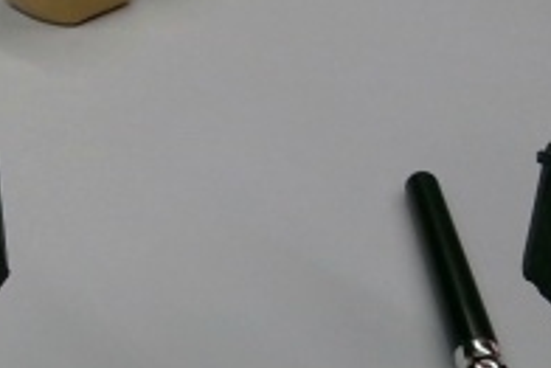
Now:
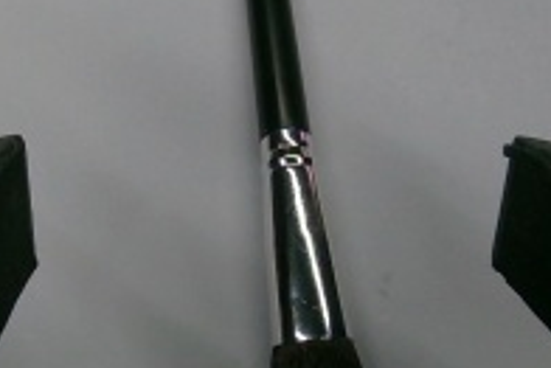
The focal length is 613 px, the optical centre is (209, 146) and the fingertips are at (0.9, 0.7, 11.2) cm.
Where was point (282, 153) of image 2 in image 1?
[478, 360]
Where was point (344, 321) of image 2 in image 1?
out of view
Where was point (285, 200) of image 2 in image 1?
out of view
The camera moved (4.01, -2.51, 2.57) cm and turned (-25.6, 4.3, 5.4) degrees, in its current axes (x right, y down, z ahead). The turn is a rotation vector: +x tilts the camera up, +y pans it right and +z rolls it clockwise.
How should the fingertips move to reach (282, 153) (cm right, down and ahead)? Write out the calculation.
Match in image 1: (478, 360)
Lens distortion: small
Without the rotation = (478, 360) rotated by (25.6, -4.3, -5.4) degrees = (419, 54)
Parallax in x = 419 - 282 = 137 px
Pixels from centre = 419 - 209 = 210 px
Depth = (focal length * move right - pixels from centre * move ahead) / parallax = (613 * 4.01 - 210 * 2.57) / 137 = (2458.13 - 539.7) / 137 = 1918.43 / 137 = 14.0 cm
Right of the camera = (x - centre x) * depth / focal length = (282 - 209) * 14.0 / 613 = 1.7 cm
Down from the camera = (y - centre y) * depth / focal length = (153 - 146) * 14.0 / 613 = 0.2 cm
Offset = (right, down, depth) - fingertips = (1.7, 0.2, 14.0) - (0.9, 0.7, 11.2) = (0.8, -0.5, 2.8) cm
Would closing now pinch that exact spot? no
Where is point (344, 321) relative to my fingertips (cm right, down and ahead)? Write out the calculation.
Match in image 1: out of view, so can't triangulate
Depth ≈ 11.9 cm
Right of the camera = (x - centre x) * depth / focal length = (344 - 209) * 11.9 / 613 = 2.6 cm
Down from the camera = (y - centre y) * depth / focal length = (321 - 146) * 11.9 / 613 = 3.4 cm
Offset = (right, down, depth) - fingertips = (2.6, 3.4, 11.9) - (0.9, 0.7, 11.2) = (1.7, 2.7, 0.7) cm
Would closing now pinch that exact spot? no
